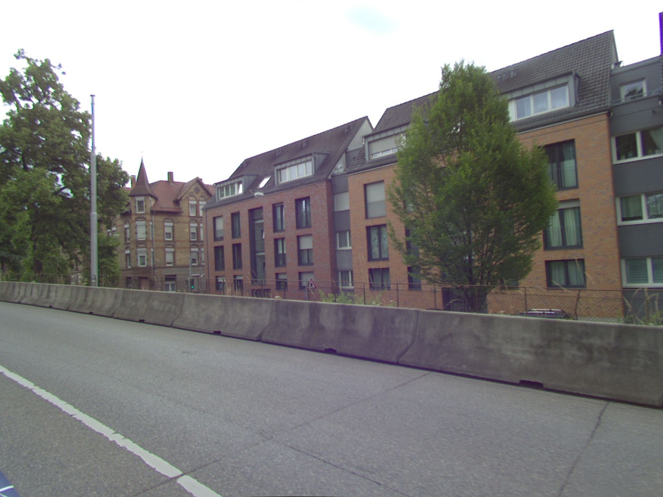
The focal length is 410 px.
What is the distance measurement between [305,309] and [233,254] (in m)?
9.93

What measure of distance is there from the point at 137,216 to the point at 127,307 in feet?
136

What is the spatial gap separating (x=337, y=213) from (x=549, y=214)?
20.9 metres

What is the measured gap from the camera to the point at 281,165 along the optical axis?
33.4 m

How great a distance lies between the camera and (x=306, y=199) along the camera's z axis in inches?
1246

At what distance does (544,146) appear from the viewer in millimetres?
9646

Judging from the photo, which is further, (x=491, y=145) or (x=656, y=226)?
(x=656, y=226)

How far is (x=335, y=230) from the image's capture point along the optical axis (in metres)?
30.2

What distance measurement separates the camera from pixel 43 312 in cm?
1133

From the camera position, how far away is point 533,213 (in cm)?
966

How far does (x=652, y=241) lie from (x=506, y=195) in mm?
13047

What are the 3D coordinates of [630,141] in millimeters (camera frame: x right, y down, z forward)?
(15174, -5335, 22380)

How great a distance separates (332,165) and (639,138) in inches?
694

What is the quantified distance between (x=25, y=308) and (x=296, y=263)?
20466 mm

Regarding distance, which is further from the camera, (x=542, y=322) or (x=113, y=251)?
(x=113, y=251)

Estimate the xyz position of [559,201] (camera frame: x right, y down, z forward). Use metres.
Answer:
(5.60, -1.13, 10.70)

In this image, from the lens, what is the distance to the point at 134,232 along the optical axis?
48076 millimetres

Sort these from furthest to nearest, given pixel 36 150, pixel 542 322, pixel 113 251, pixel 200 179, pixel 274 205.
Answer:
1. pixel 200 179
2. pixel 274 205
3. pixel 113 251
4. pixel 36 150
5. pixel 542 322

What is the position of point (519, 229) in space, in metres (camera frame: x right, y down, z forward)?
(4.16, -0.42, 9.60)

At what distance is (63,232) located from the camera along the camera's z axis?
80.1 ft

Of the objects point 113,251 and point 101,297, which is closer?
point 101,297

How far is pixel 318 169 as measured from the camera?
103 feet

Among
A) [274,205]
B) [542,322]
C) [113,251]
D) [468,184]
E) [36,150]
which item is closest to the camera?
[468,184]
